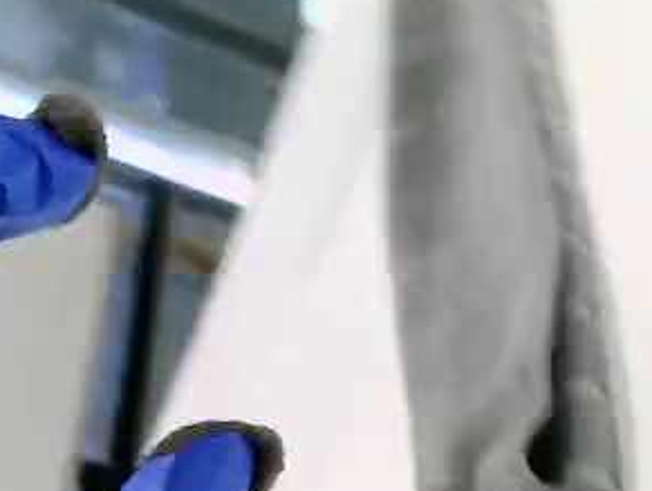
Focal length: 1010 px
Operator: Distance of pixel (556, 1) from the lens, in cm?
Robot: Looks like 34.8 cm.
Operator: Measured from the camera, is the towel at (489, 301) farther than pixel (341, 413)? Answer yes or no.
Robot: No
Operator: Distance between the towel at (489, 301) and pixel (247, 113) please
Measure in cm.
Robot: Somewhere around 179.8 cm.
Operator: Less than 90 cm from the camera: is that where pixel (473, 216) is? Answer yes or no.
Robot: Yes
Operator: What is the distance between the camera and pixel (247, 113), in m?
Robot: Looks like 2.094 m.
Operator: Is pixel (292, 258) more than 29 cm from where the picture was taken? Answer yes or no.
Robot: Yes
